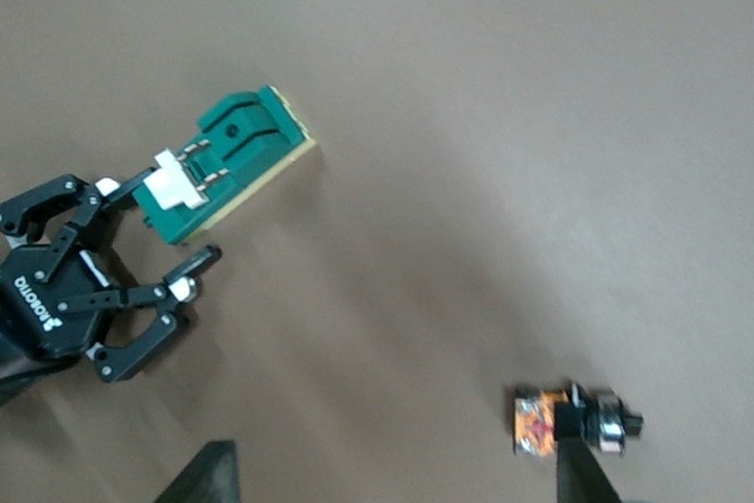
To be level with the small push button at 540,425, the gripper must still advance 16.3 centimeters.
To be level with the switch at 223,163, the gripper must still advance 20.0 centimeters.
Centering the tool tip on the small push button at 540,425 calls for a sideways translation of 7.9 centimeters right.
In gripper coordinates, the vertical delta from the gripper's pointing axis to the switch at 223,163 is 9.9 centimeters up.
